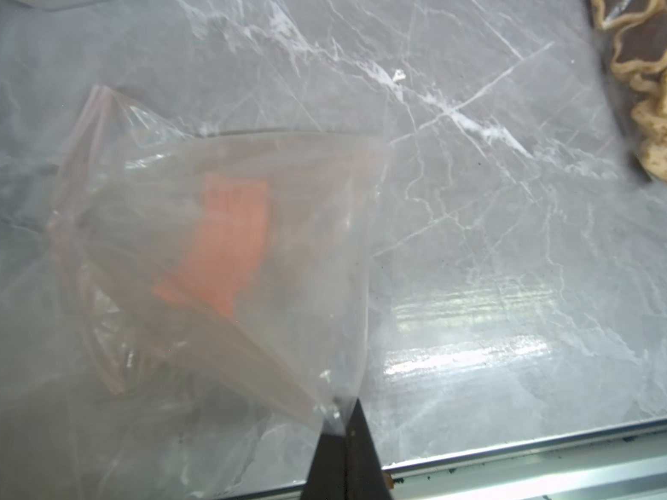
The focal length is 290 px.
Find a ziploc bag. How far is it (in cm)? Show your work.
Position in the image: (209, 237)
Endpoints: (48, 229), (366, 285)
Size in the image = √((366 − 48)² + (285 − 229)²) = 323 px
Actual size ≈ 16.6 cm
Depth = focal length × actual size ÷ size in the image = 290 × 16.6 ÷ 323 = 14.9 cm
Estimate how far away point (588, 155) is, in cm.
15.9
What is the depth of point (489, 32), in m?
0.159
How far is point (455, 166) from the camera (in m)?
0.156
